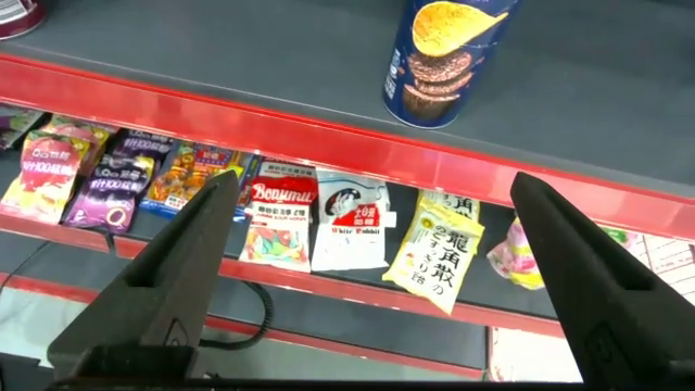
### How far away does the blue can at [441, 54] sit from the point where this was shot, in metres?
The range from the camera to the blue can at [441, 54] is 0.220 metres.

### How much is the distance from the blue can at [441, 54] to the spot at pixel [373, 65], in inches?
The distance of the blue can at [441, 54] from the spot at pixel [373, 65] is about 4.2 inches.

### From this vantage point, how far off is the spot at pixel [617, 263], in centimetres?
In camera coordinates, the spot at pixel [617, 263] has a depth of 8.6 centimetres.

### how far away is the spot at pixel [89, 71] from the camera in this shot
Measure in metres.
The range from the camera to the spot at pixel [89, 71] is 0.284 metres.

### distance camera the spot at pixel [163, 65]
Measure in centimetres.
In this image, the depth of the spot at pixel [163, 65] is roughly 28.9 centimetres.

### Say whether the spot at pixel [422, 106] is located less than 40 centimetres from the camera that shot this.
yes

